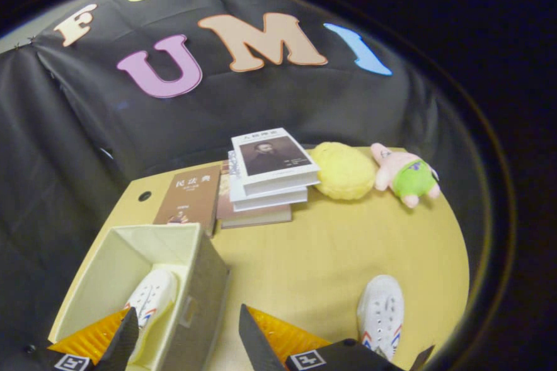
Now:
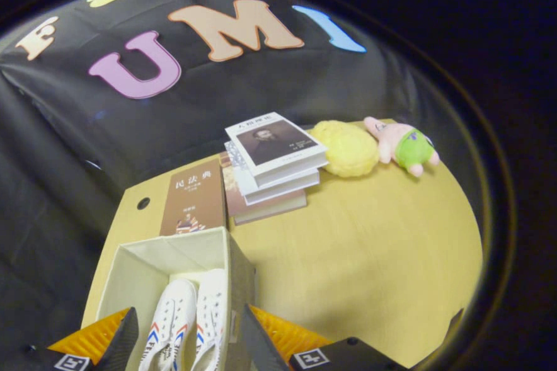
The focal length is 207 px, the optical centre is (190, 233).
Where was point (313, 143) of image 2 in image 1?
[307, 161]
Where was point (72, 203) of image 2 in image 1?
[79, 186]
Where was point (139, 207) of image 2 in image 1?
[140, 199]
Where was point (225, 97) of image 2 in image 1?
[241, 107]
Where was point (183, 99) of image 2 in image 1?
[200, 103]
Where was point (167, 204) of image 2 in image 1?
[165, 200]
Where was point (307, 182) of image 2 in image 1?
[295, 198]
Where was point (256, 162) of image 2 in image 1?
[249, 172]
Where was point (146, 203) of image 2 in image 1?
[147, 196]
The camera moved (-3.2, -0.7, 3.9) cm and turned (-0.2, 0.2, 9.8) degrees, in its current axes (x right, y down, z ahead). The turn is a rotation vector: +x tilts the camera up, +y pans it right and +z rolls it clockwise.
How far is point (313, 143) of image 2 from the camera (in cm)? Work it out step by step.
In image 1: (307, 161)
Lens distortion: too large to triangulate
Estimated depth ≈ 33.1 cm
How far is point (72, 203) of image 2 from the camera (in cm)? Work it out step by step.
In image 1: (79, 186)
Lens distortion: too large to triangulate
Estimated depth ≈ 76.9 cm
